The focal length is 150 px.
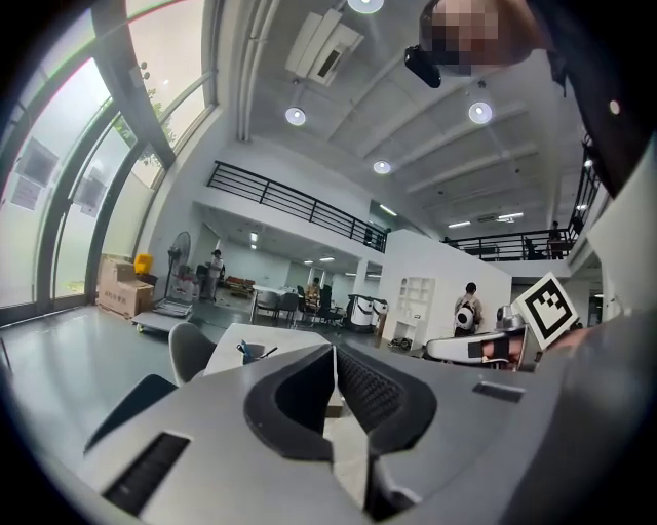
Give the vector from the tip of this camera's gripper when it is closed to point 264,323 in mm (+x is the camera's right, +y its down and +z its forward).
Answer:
(-1495, 1225, 3032)

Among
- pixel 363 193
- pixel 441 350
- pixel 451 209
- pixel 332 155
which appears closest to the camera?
pixel 441 350

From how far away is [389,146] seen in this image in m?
4.349

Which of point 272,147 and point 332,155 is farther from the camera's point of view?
point 332,155

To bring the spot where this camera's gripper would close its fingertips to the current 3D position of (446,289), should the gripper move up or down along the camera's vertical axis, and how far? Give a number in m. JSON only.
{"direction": "down", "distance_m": 0.569}

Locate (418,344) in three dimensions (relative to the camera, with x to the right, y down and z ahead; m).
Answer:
(2.204, 2.008, 3.420)

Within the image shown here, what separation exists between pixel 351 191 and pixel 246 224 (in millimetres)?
3780

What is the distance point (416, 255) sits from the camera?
4.393 m

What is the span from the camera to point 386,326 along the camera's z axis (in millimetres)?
4017

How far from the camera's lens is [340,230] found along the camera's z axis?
5031 millimetres

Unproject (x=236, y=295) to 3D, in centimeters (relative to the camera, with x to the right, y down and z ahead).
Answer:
(-398.6, 126.7, 584.0)

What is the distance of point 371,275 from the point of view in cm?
719.9

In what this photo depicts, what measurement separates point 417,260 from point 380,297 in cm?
171.4

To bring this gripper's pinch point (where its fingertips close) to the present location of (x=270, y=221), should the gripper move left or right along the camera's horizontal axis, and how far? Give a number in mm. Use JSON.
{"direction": "left", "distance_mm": 1615}

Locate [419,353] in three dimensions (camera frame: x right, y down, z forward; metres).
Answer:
(2.075, 2.088, 3.116)

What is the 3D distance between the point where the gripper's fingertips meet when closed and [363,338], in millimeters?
4073

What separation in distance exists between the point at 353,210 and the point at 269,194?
282.3 centimetres

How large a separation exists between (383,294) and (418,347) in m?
1.995

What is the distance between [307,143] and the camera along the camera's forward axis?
435.8cm

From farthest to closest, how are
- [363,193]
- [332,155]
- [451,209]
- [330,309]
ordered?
[451,209] > [363,193] > [332,155] > [330,309]

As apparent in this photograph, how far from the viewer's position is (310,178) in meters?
4.528

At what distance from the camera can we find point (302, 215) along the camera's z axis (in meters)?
4.422

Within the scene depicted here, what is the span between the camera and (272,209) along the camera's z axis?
3.859 meters

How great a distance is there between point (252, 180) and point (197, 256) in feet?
10.785

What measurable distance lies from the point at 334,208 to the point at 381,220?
3.194 m

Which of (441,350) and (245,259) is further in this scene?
(245,259)

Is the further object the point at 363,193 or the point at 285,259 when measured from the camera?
the point at 285,259
